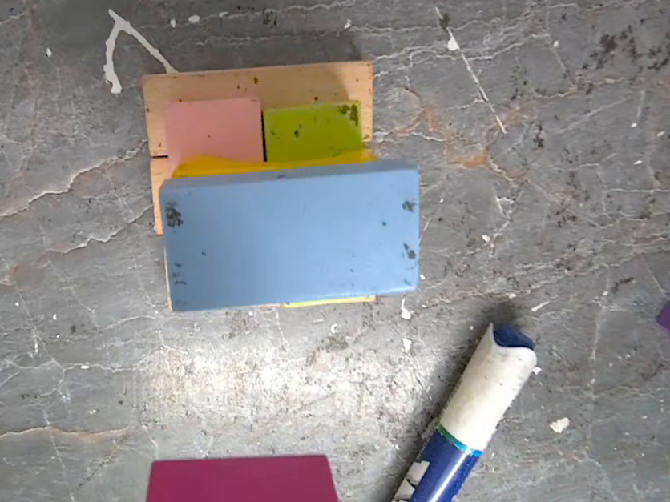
Input: Is the spot at pixel (645, 144) less than 0.4m from the camera?
Output: yes
Input: What's the range from the camera to the spot at pixel (36, 334)?
Output: roughly 0.19m
Input: Can you tell how far the spot at pixel (347, 367) is from the camera?
Output: roughly 0.22m
Input: From the camera, how far is the spot at pixel (90, 304)?
Output: roughly 0.19m
Input: which one is more distant the spot at pixel (136, 327) or the spot at pixel (402, 260)
Output: the spot at pixel (136, 327)
